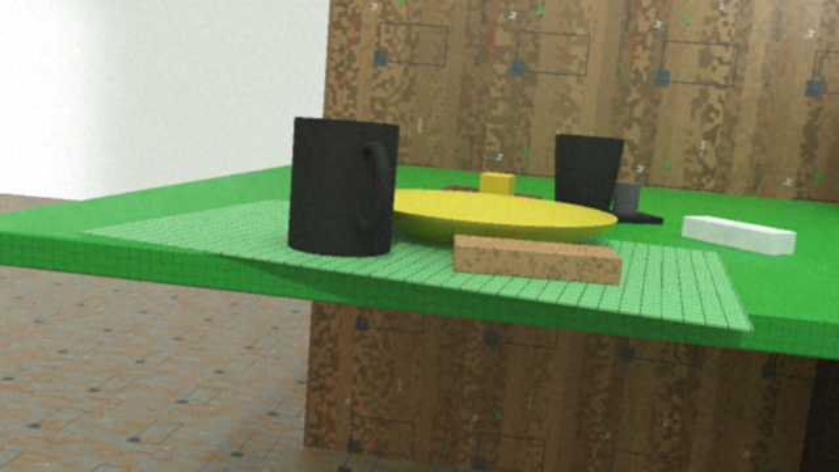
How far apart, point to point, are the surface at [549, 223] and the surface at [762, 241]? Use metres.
0.22
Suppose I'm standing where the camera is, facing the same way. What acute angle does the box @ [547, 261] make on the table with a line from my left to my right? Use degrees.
2
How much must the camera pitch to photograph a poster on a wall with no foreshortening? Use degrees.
9
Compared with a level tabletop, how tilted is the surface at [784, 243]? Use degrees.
90
